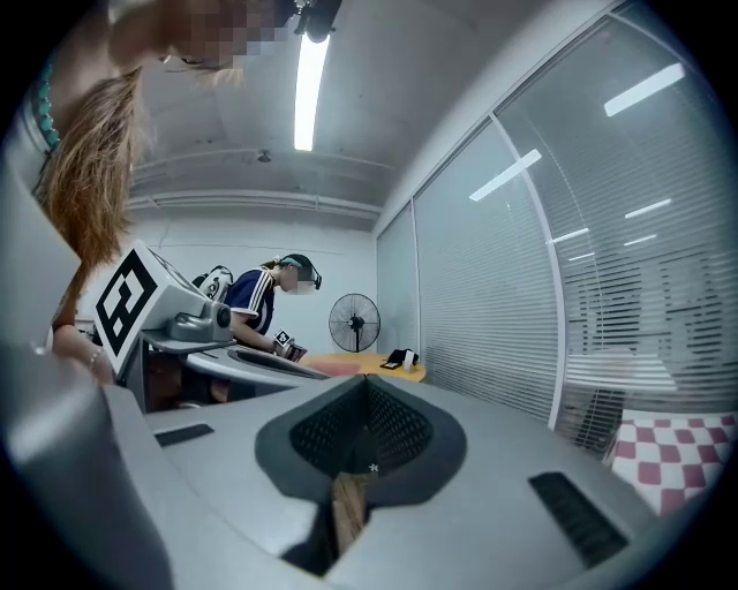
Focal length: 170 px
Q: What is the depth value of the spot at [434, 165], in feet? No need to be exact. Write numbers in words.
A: four feet
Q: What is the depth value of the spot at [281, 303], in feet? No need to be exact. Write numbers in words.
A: eight feet
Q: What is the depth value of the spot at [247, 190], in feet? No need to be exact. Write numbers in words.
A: six feet
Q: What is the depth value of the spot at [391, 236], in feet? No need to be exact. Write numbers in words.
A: seven feet
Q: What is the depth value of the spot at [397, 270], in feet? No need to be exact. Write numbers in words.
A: seven feet
